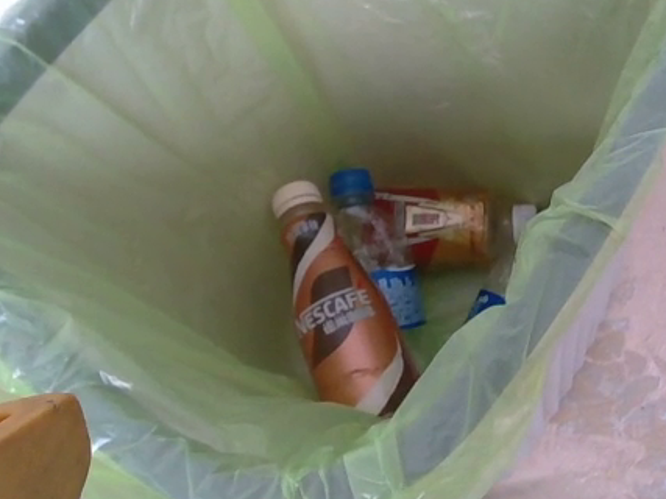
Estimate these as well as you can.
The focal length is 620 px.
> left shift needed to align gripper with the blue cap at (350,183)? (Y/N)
Y
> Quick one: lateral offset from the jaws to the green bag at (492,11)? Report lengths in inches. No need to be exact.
right by 2
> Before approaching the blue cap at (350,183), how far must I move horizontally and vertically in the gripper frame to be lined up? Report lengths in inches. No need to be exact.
left by 1, down by 4
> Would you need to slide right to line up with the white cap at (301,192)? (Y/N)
N
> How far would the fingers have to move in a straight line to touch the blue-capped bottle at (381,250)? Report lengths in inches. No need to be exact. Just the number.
13
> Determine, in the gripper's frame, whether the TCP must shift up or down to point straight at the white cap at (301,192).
down
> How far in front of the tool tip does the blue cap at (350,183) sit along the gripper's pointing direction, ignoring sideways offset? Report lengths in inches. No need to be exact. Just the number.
13
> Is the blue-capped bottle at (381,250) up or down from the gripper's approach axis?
down
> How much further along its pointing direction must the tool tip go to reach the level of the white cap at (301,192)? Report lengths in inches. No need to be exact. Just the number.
11
